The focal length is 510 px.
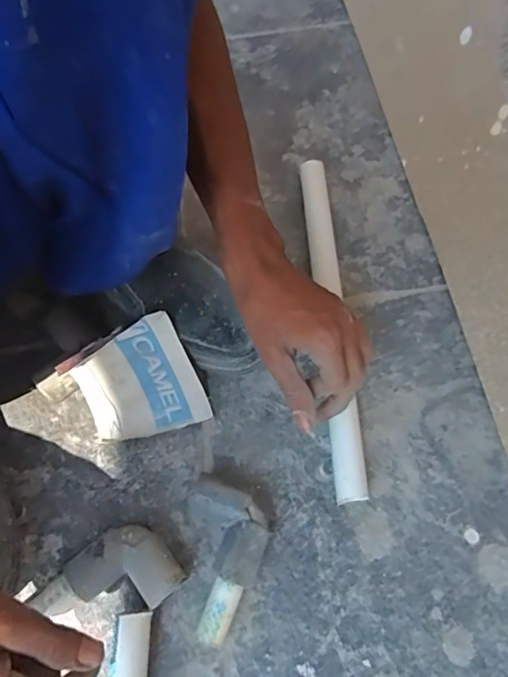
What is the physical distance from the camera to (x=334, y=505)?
0.41m

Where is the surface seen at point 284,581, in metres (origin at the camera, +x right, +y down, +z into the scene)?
(0.024, 0.188, 0.392)

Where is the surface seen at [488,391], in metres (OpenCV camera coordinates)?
(0.204, 0.046, 0.434)

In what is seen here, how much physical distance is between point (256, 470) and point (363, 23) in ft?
1.77

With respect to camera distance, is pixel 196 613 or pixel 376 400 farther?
pixel 376 400

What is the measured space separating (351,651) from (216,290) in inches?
11.81

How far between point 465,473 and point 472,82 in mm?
345

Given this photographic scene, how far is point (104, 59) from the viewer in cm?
20.0

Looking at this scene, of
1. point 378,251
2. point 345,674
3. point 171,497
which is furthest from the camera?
point 378,251

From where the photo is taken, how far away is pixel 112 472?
433mm

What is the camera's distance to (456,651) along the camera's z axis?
0.37 metres

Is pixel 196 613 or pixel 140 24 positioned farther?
pixel 196 613

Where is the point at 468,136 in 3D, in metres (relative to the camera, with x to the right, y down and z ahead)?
(0.196, -0.185, 0.455)

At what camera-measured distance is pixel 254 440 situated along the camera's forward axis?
0.44m

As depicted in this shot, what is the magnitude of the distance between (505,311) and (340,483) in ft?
0.65

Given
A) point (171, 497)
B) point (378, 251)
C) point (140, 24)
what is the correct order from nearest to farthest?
point (140, 24) → point (171, 497) → point (378, 251)

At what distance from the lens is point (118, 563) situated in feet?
1.23

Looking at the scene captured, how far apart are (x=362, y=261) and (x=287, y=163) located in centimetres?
14.7

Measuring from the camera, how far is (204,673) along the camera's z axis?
371mm

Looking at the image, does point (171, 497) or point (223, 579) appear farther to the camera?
point (171, 497)

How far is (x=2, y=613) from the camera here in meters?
0.28

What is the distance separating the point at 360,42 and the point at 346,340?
0.45 meters

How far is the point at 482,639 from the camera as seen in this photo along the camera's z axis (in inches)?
14.48
